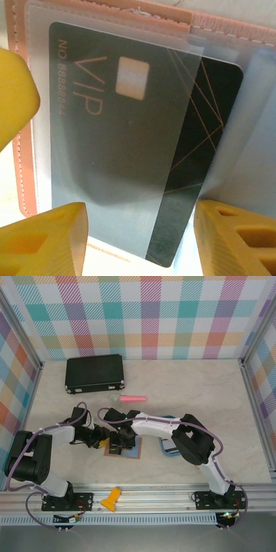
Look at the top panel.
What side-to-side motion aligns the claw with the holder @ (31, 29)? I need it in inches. 1.4in left.
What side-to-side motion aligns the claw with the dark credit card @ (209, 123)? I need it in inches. 0.8in right.
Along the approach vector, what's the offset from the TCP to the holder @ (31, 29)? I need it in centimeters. Around 2.0cm.
